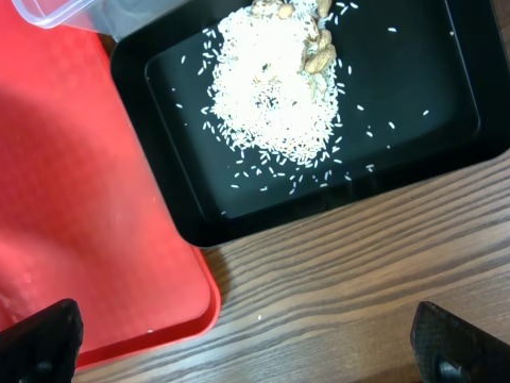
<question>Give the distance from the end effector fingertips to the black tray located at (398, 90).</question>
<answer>24.4 cm.</answer>
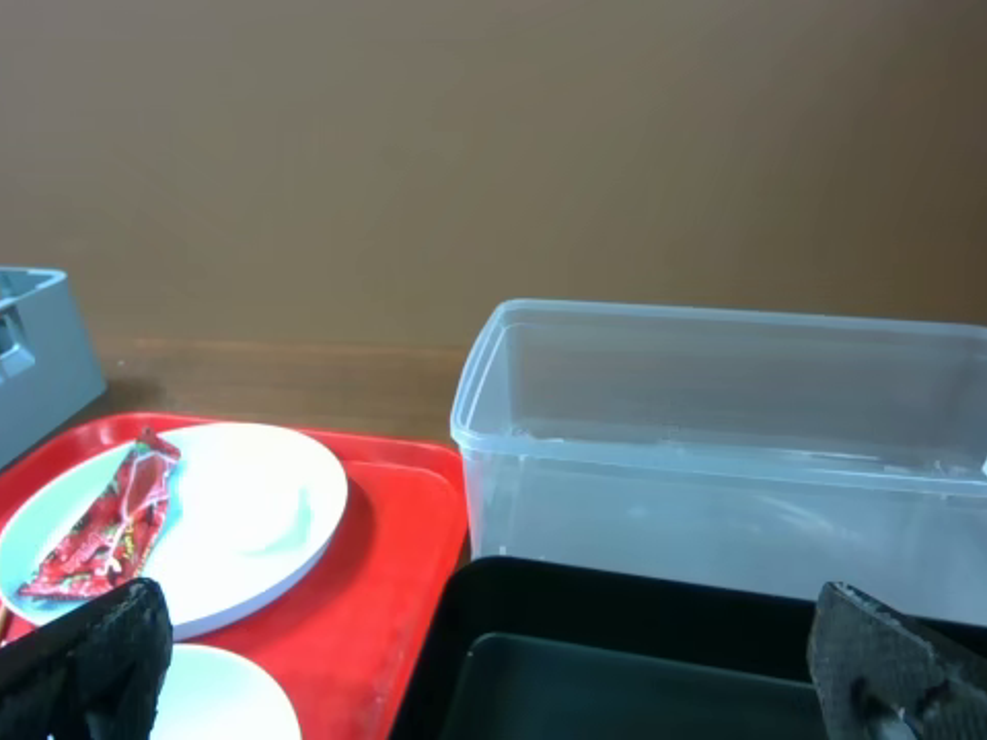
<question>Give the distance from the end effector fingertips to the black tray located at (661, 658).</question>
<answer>25.0 cm.</answer>
